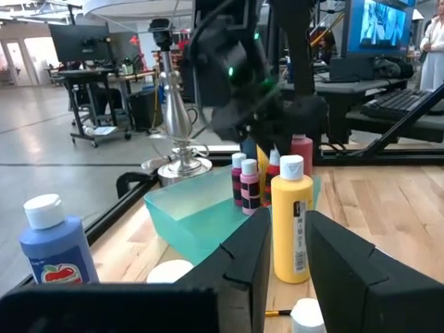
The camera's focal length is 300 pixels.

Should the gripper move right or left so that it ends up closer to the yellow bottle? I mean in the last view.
Right
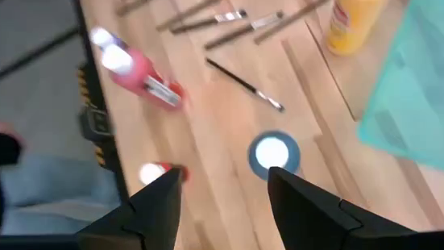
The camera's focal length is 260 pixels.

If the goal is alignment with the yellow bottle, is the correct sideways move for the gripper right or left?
Right
